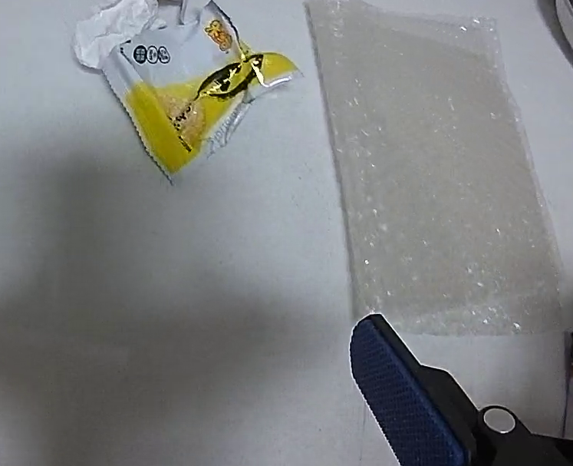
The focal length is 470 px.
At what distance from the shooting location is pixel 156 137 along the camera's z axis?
0.217m

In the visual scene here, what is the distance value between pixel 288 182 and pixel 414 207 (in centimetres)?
7.9

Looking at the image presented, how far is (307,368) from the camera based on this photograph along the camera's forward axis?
0.716ft

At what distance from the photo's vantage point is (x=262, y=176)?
0.245 metres

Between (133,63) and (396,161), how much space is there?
6.33 inches

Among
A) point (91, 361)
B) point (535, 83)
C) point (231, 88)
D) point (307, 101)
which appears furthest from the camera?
point (535, 83)

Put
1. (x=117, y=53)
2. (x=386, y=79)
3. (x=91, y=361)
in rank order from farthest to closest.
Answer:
(x=386, y=79), (x=117, y=53), (x=91, y=361)

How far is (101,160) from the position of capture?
219 millimetres

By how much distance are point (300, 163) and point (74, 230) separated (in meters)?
0.123

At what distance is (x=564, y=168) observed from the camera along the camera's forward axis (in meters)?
0.343

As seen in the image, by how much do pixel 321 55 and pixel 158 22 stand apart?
104mm

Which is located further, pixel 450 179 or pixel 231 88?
pixel 450 179

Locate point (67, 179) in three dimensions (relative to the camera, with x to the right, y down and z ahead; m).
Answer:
(-0.105, -0.026, 0.210)

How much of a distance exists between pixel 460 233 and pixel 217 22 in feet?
0.623

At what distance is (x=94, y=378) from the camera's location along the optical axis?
0.606ft

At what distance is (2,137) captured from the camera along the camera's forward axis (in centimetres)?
20.5

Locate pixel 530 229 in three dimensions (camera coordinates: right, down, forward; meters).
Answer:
(0.174, 0.000, 0.301)

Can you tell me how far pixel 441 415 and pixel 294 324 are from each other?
0.485ft

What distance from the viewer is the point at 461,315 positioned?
0.257m

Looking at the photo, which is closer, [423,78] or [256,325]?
[256,325]

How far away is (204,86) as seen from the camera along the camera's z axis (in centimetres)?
23.4

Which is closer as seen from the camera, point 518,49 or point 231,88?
point 231,88

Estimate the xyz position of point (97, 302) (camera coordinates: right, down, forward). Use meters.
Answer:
(-0.083, 0.032, 0.196)
